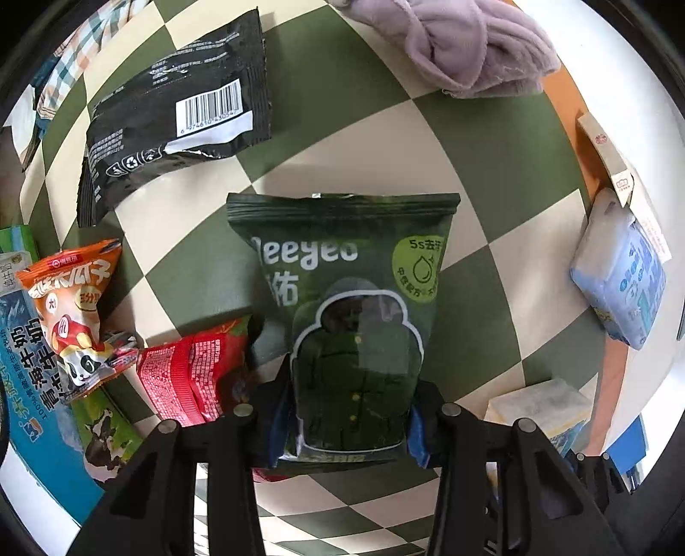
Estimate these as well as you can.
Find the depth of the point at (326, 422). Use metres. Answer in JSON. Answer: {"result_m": 0.081}
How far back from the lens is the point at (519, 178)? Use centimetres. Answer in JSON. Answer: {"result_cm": 9.0}
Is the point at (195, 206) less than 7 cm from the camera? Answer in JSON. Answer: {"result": false}
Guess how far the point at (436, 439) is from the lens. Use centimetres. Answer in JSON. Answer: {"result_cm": 6.6}
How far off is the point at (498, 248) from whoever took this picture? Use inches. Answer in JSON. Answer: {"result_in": 3.9}
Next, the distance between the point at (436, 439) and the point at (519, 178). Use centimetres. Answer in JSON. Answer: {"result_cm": 11.0}
